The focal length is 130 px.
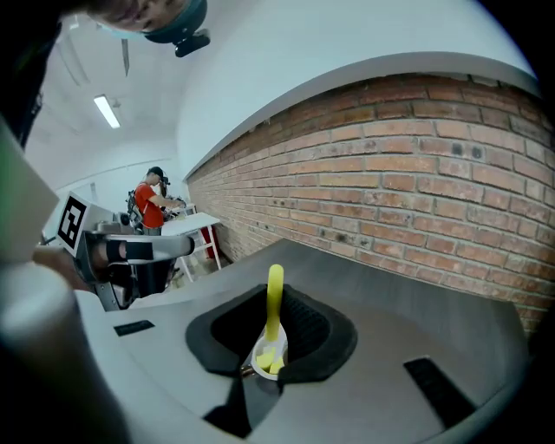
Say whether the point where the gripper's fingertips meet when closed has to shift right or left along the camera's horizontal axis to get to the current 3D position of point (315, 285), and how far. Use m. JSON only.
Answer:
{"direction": "right", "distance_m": 0.141}

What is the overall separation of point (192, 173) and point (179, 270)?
1.86 meters

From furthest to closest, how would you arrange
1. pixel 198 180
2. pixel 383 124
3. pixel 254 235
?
1. pixel 198 180
2. pixel 254 235
3. pixel 383 124

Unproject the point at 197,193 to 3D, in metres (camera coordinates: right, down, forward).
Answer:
(-1.618, -0.550, 2.403)

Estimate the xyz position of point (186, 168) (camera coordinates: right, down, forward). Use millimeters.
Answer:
(-1734, -998, 2115)

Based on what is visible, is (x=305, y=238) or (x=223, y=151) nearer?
(x=305, y=238)

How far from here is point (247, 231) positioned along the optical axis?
114.1 cm

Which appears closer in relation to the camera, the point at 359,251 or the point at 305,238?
the point at 359,251

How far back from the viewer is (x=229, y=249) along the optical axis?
1.68 m

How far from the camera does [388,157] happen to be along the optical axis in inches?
12.76

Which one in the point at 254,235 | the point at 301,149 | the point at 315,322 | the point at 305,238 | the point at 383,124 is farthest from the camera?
the point at 254,235

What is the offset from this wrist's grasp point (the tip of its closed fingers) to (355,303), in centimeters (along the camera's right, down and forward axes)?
(24.6, 19.6, 21.6)

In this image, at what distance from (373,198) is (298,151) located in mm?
379

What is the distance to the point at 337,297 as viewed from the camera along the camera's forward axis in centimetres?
35.8

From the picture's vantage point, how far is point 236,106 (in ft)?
1.91

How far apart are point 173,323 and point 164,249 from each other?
386 millimetres

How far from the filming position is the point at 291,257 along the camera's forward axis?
59.2cm

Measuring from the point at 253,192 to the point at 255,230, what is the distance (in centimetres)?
29.7

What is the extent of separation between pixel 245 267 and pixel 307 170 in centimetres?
51.6

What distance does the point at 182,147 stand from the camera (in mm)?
2090

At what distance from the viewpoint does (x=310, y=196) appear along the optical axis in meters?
0.59

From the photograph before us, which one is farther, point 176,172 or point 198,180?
point 176,172

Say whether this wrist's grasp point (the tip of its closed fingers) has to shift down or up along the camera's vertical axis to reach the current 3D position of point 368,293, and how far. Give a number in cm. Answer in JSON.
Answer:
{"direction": "down", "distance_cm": 18.3}

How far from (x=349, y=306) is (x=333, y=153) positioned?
1.758ft

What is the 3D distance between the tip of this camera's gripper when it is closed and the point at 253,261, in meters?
0.51

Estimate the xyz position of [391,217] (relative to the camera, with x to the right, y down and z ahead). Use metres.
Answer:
(0.394, -0.012, 0.366)

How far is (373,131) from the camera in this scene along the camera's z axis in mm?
328
